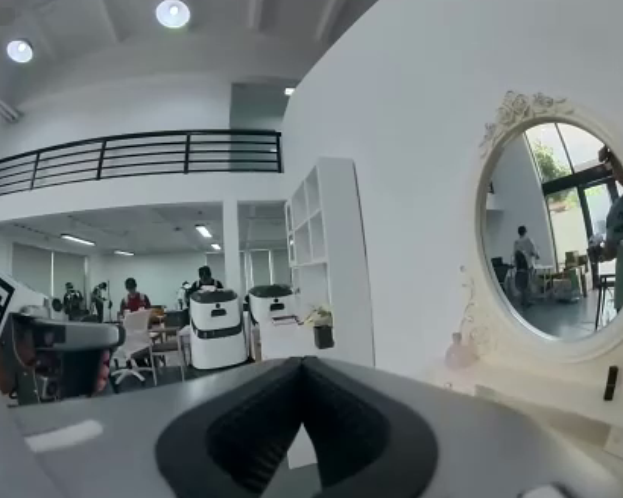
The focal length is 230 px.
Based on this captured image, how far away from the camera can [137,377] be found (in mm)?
2030

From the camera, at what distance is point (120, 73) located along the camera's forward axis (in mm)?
2767

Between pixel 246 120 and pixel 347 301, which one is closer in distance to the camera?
pixel 347 301

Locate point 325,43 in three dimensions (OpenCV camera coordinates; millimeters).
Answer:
(321, -4160, 3697)

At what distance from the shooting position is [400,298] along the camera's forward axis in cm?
102.7

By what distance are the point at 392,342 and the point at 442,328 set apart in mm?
362

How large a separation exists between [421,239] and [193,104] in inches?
167.95

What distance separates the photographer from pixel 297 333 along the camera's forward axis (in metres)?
1.522

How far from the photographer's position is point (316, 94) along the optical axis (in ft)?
5.982

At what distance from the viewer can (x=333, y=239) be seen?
1.252m

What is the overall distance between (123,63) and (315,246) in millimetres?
5056

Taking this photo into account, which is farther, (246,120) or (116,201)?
(246,120)

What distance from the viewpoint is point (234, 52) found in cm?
333.4

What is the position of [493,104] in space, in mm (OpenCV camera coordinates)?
(525, -412, 494)

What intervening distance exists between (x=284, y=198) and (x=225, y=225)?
91.7cm

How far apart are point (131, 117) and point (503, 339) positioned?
5011 millimetres

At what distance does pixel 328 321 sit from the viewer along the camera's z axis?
126.1 centimetres

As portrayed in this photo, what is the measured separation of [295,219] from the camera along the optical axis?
176.1 centimetres

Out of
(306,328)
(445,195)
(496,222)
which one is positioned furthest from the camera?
(306,328)

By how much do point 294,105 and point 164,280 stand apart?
5.819 metres

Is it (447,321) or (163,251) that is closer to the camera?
(447,321)

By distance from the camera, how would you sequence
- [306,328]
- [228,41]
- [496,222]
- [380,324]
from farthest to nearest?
1. [228,41]
2. [306,328]
3. [380,324]
4. [496,222]

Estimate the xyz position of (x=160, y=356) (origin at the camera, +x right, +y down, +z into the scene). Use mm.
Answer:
(-1926, 1388, 2473)
